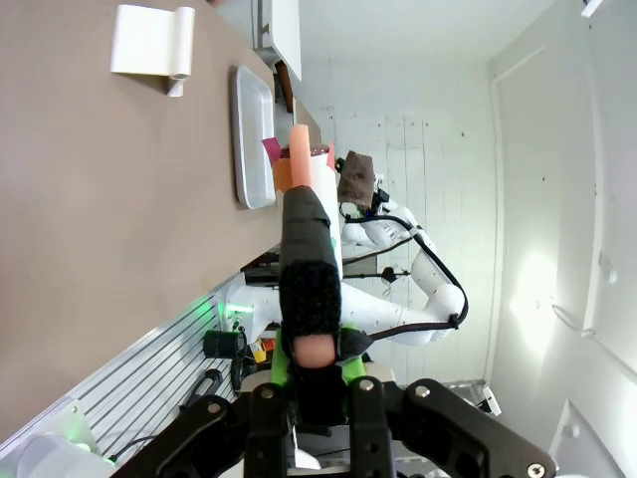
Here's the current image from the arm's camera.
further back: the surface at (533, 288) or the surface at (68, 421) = The surface at (533, 288)
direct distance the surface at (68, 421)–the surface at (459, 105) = 409 cm
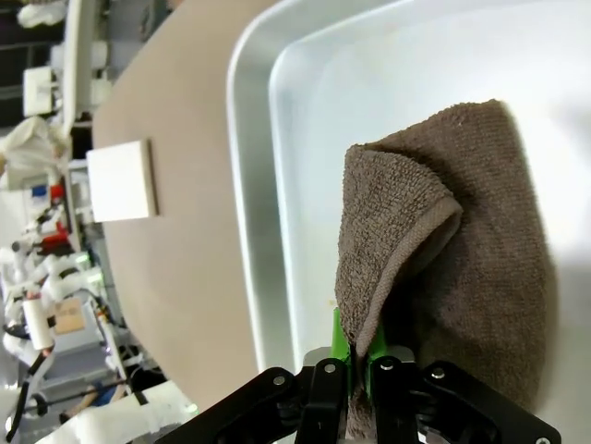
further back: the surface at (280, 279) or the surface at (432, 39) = The surface at (280, 279)
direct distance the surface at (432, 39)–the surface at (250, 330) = 27 cm
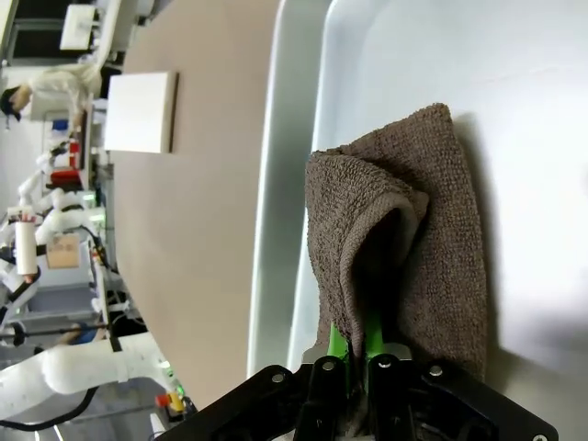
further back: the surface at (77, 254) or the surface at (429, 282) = The surface at (77, 254)
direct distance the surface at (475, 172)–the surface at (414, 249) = 4 cm
